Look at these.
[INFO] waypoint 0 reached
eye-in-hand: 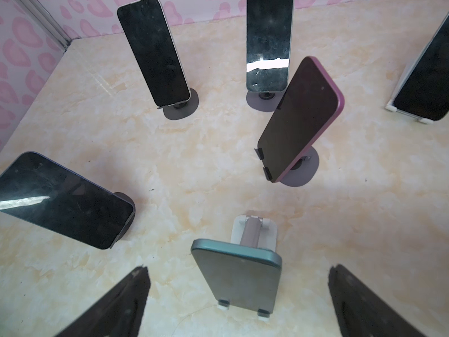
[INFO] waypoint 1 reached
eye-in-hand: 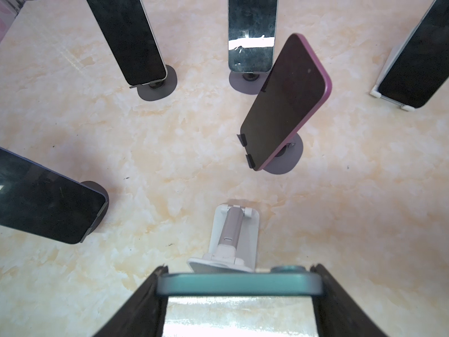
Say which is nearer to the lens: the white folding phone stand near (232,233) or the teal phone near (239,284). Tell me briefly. The teal phone is closer.
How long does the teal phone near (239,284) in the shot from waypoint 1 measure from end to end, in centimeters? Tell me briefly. Estimated 6.7 cm.
